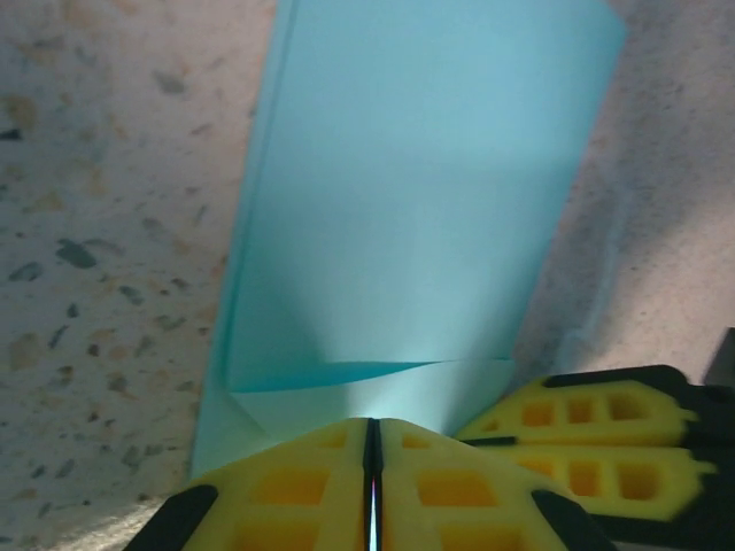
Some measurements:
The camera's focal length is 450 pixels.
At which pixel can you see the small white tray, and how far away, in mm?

Not in frame

What's the length of the vector from the spot at pixel <311, 117> to the spot at pixel <337, 234> in mm?

22

What is the depth value of the paper seen at <425, 195> in mm?

97

is the spot at pixel <685, 339> behind the spot at pixel <201, 260> depth-wise
Reply YES or NO.

YES

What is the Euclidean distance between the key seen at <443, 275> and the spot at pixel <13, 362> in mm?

Key not found

